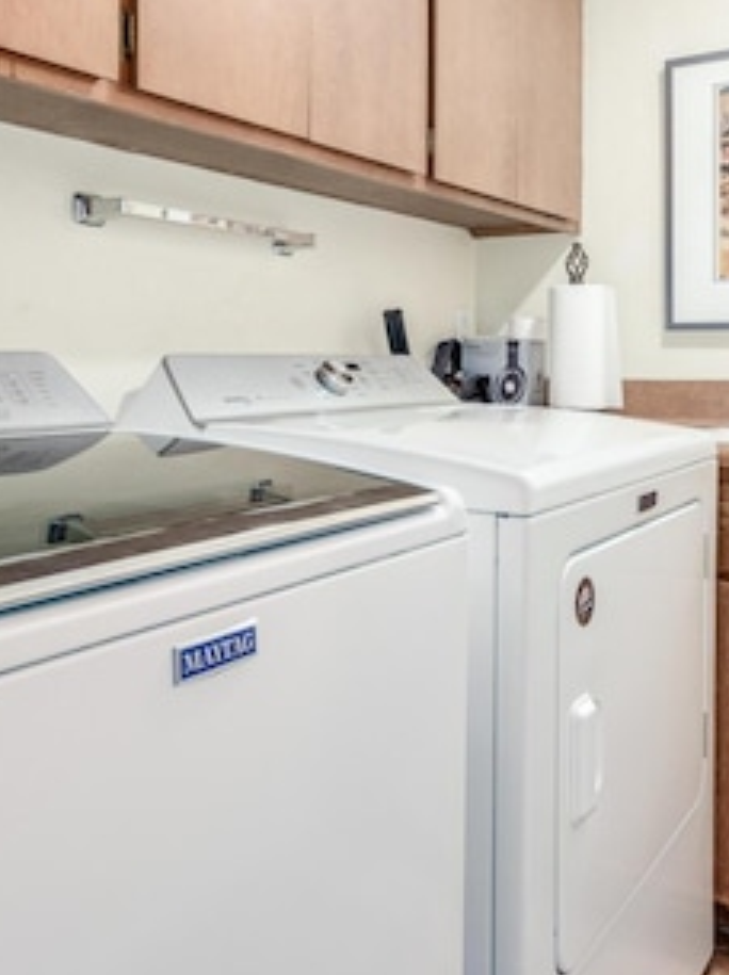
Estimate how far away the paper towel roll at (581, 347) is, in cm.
229.9
